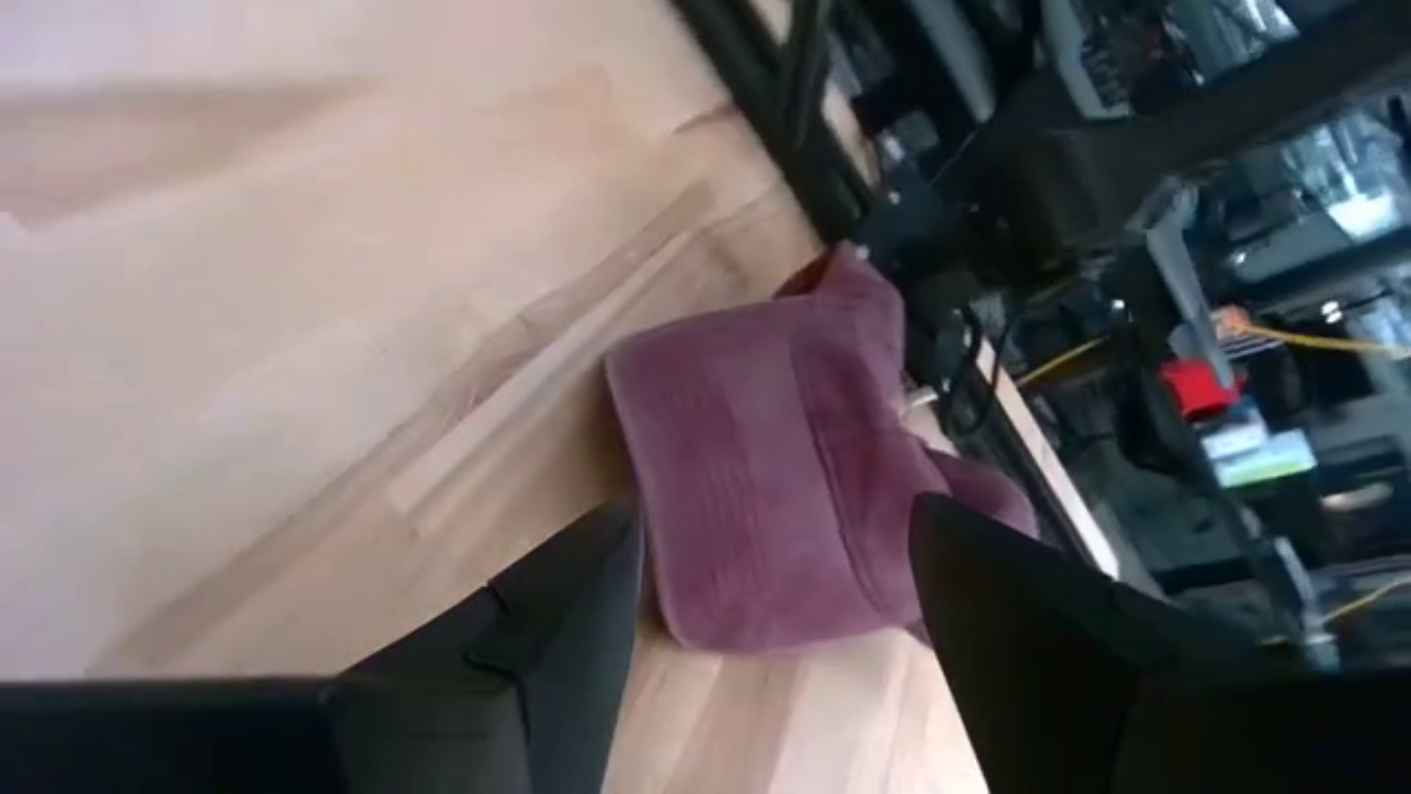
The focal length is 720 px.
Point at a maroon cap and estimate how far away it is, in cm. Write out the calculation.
Location: (781, 464)
Edges: (739, 309), (874, 628)
Size in the image = √((874 - 739)² + (628 - 309)²) = 346 px
Physical size ≈ 13.4 cm
Distance from the camera = focal length · physical size / size in the image = 720 · 13.4 / 346 = 27.9 cm
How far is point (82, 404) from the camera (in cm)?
16.1
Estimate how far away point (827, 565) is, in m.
0.26
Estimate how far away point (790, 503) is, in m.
0.26
